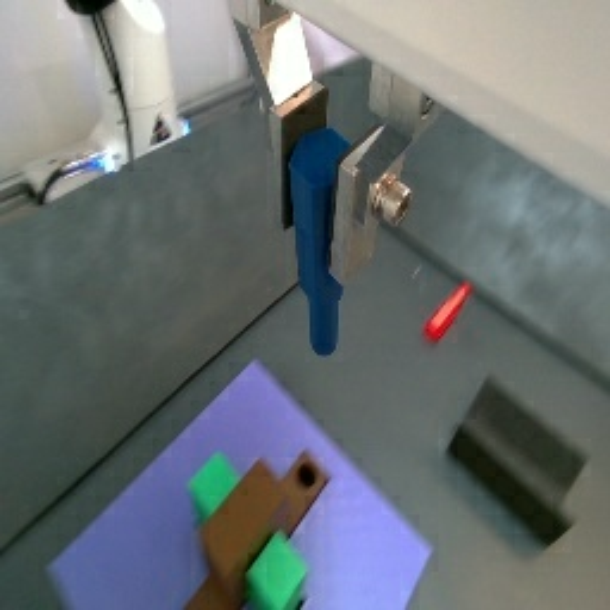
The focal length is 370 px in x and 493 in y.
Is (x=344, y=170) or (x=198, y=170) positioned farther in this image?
(x=198, y=170)

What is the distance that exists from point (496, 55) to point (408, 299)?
54.0cm

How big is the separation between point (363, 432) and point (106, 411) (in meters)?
0.30

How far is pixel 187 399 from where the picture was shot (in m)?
0.46

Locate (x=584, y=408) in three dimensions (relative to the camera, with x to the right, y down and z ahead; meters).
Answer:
(0.382, 0.101, 0.492)

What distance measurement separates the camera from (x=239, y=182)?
52.2 centimetres

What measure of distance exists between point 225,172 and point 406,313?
12.06 inches

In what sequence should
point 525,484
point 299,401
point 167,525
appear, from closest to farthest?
point 167,525
point 525,484
point 299,401

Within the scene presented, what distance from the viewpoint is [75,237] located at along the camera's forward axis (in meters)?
0.40

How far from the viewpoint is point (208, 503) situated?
0.943ft

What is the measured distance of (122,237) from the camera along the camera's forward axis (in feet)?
1.41

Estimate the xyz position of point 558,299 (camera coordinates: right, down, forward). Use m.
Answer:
(0.385, -0.010, 0.545)

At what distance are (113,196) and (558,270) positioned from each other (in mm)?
612

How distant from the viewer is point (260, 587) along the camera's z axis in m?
0.26

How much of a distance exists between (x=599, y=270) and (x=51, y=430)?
711mm

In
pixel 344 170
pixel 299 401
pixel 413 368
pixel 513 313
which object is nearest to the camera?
pixel 344 170

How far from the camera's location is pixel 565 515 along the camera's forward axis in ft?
1.19

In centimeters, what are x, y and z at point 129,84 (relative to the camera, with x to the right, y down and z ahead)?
(-24.4, -24.3, 53.7)

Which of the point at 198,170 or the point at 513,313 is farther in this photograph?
the point at 513,313

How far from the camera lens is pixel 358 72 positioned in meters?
0.67

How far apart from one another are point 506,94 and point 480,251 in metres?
0.60

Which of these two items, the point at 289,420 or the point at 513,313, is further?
the point at 513,313

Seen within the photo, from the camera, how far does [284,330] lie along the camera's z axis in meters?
0.53
